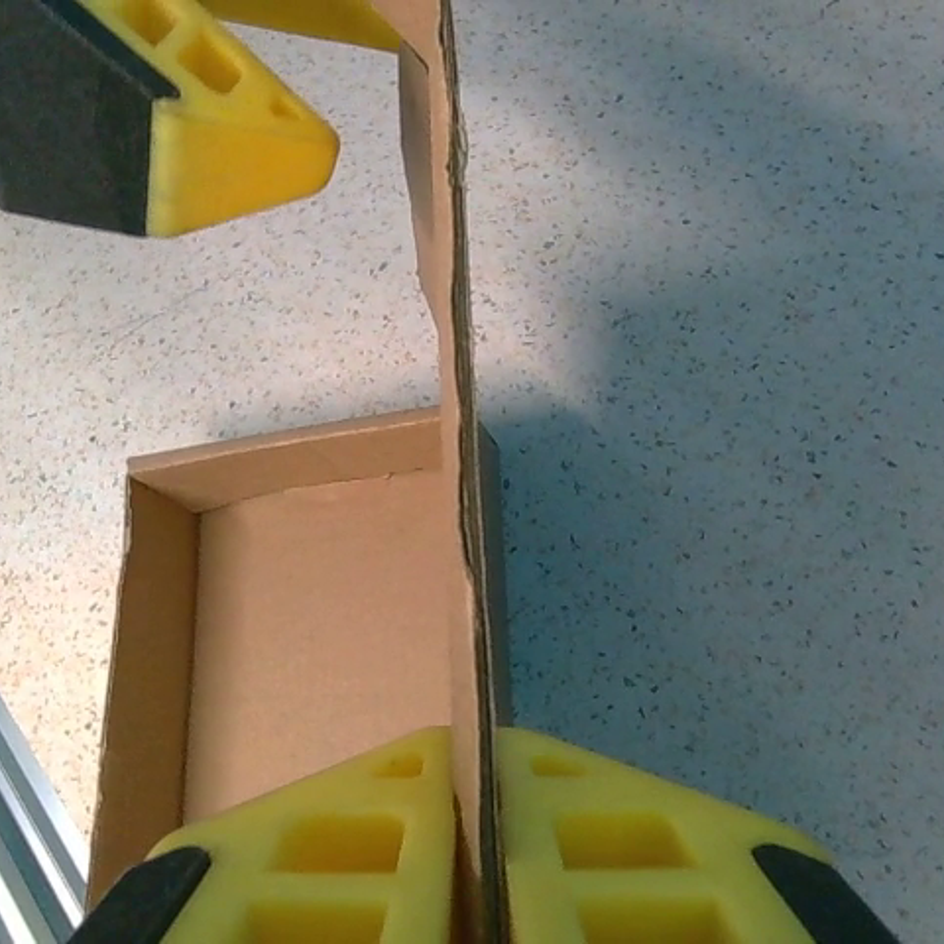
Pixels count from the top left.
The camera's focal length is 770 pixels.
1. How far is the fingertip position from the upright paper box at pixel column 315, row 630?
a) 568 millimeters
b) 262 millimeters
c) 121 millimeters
b
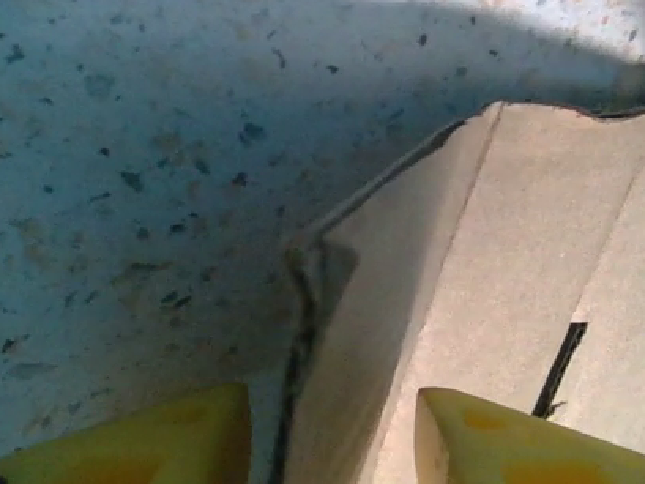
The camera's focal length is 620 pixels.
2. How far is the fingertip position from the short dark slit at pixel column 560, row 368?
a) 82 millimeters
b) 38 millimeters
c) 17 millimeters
a
